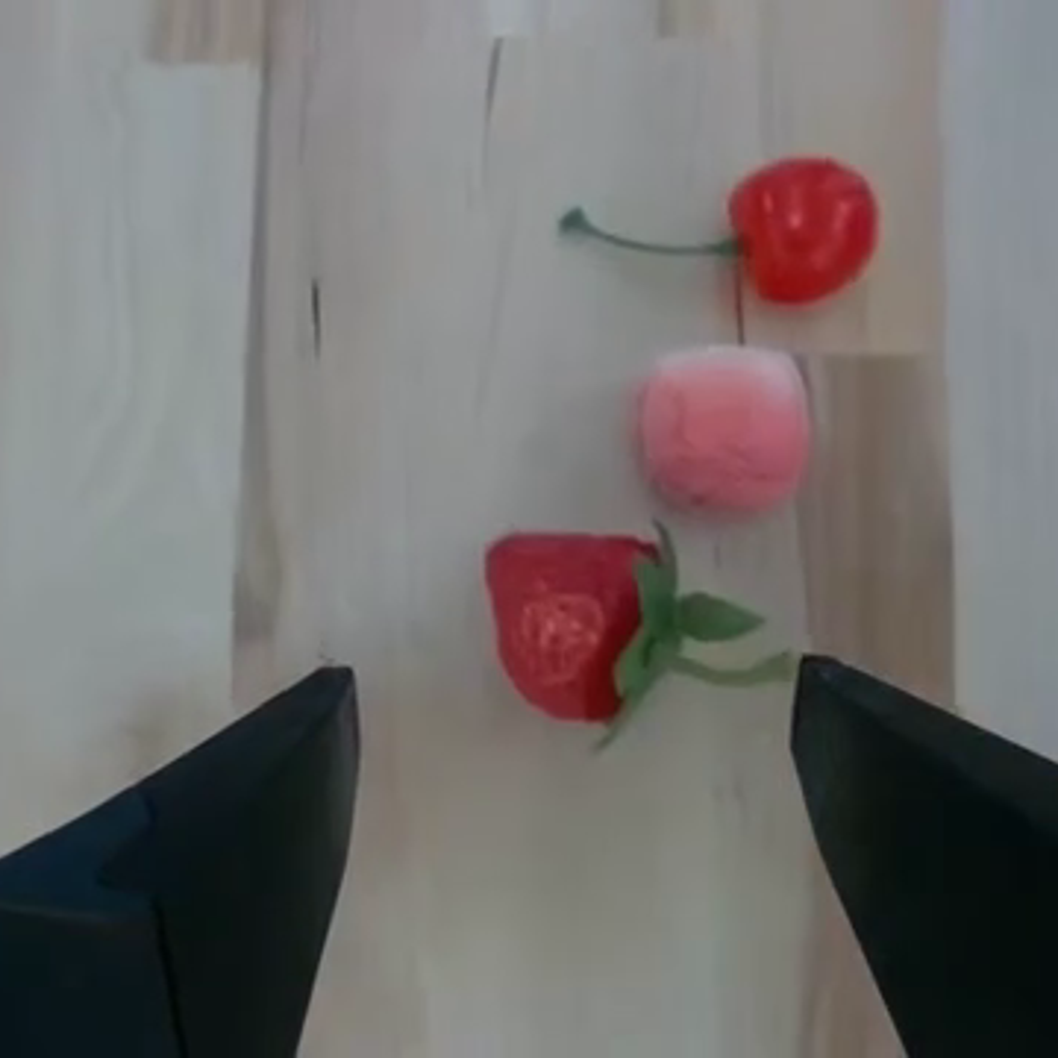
Query: Which horizontal direction in the image must a gripper holding the red strawberry near (568,624) go to deliver it to the red cherry near (803,230), right or left?
Result: Right.
Query: If this photo is mirrored horizontally, which side of the red strawberry near (568,624) will the red cherry near (803,230) be on, left or right?
Result: Left.
